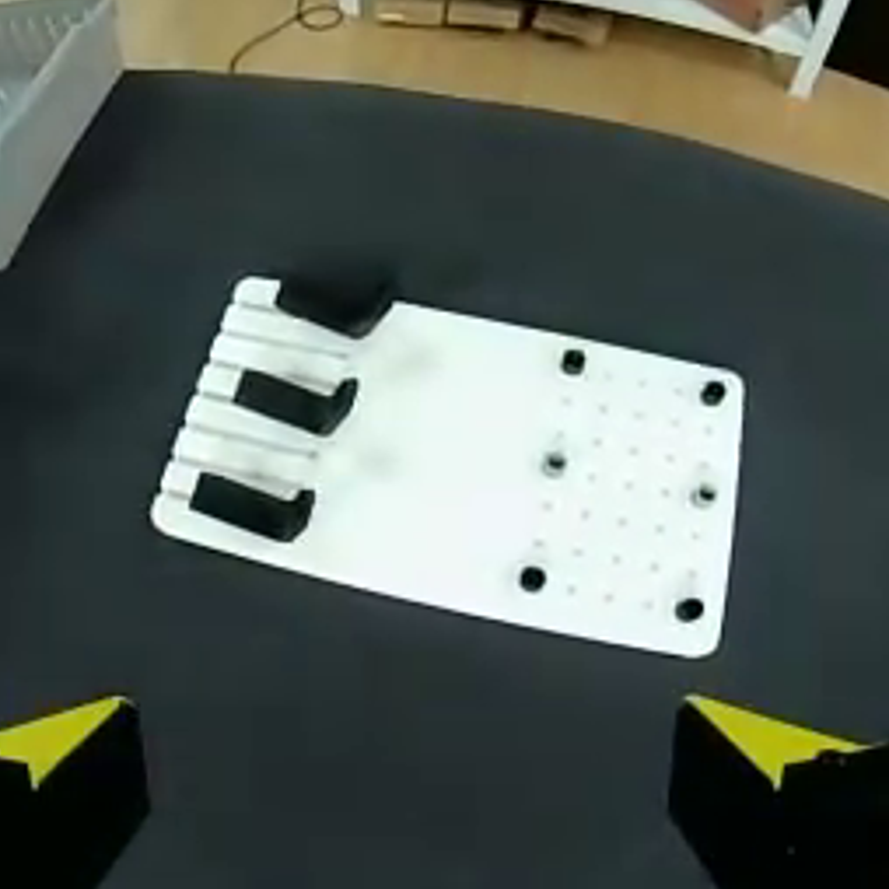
| real length of the white board seen at (481, 467) (meters) | 0.29 |
